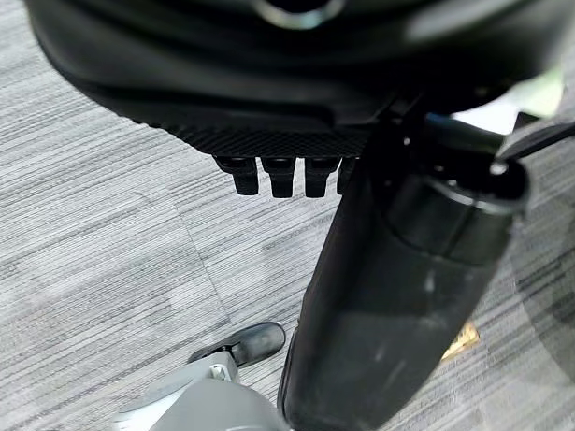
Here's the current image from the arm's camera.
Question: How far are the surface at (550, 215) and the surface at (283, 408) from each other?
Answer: Approximately 873 mm

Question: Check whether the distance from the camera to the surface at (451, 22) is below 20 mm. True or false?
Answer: False

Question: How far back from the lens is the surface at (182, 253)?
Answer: Approximately 598 mm

